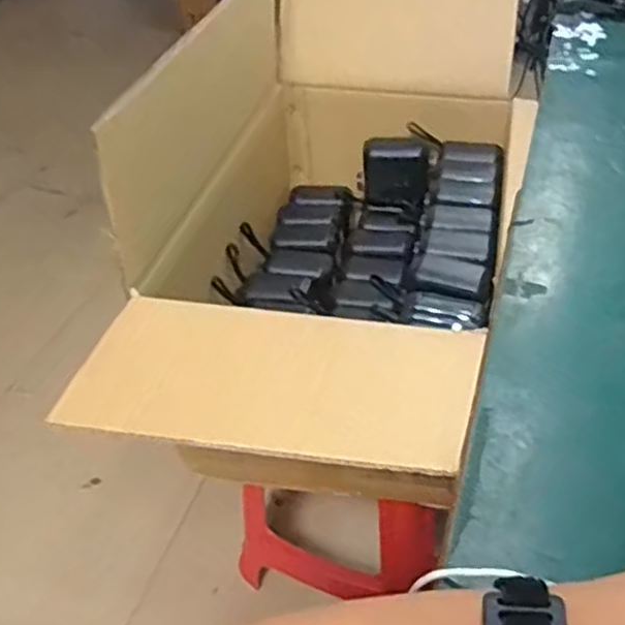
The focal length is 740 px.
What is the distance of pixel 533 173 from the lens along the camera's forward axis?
71.9 centimetres

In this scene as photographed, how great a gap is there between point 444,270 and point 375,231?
24.5 cm

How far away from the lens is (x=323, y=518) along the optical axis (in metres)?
1.285

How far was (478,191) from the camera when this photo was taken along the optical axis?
0.961m

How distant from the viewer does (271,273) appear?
1.027 m

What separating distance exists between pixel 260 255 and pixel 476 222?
306 millimetres

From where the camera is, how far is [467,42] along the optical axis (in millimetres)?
1030

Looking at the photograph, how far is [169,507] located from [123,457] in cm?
13.4

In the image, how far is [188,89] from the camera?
2.494ft

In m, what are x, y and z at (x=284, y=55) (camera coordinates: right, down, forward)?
(-0.035, -0.358, 1.077)

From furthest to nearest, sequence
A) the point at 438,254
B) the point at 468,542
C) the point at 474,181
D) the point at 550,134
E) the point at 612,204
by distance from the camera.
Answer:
the point at 474,181
the point at 438,254
the point at 550,134
the point at 612,204
the point at 468,542

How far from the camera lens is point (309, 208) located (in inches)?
44.40

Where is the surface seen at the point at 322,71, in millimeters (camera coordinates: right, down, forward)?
(19, -342, 1091)

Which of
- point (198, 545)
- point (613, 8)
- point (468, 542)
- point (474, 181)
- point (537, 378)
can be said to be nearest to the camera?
point (468, 542)

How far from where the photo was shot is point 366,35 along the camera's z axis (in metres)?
1.062

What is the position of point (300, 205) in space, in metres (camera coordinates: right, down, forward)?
(-0.015, -0.159, 1.135)

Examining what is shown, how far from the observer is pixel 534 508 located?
1.387 feet

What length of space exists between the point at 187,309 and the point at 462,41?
1.999 feet

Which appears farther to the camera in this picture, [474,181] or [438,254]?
[474,181]

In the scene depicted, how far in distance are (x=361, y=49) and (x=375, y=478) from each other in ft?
2.019

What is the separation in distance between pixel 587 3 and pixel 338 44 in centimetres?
41.9

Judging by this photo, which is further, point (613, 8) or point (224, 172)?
point (613, 8)

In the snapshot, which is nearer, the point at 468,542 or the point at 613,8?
the point at 468,542
